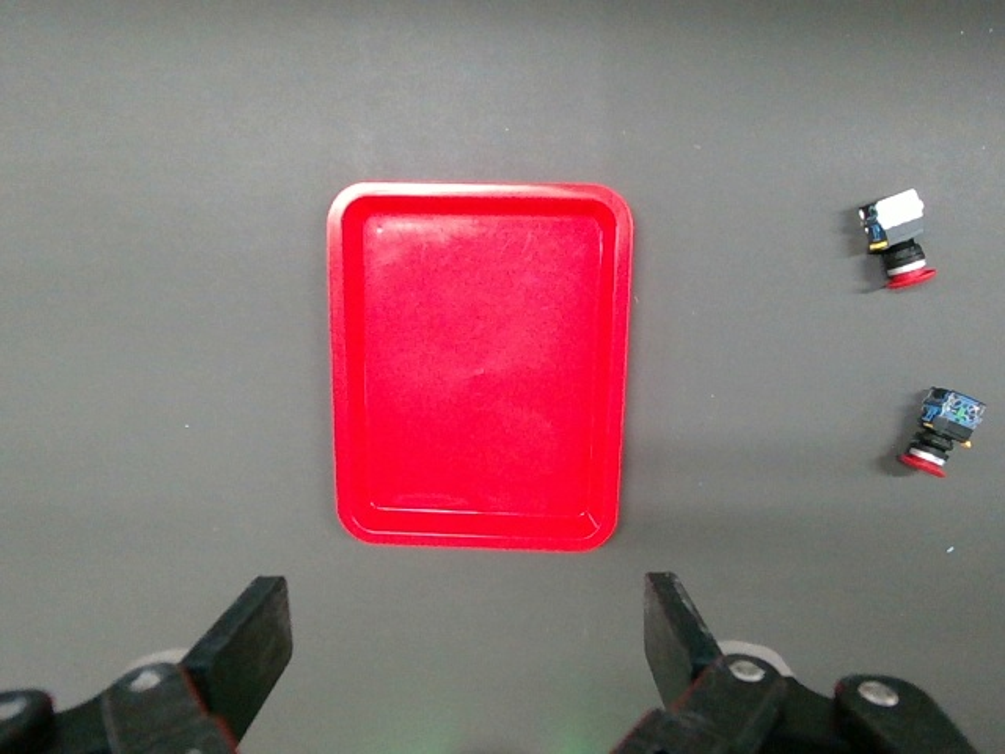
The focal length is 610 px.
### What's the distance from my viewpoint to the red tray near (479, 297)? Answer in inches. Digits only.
22.1

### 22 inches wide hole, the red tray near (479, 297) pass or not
Yes

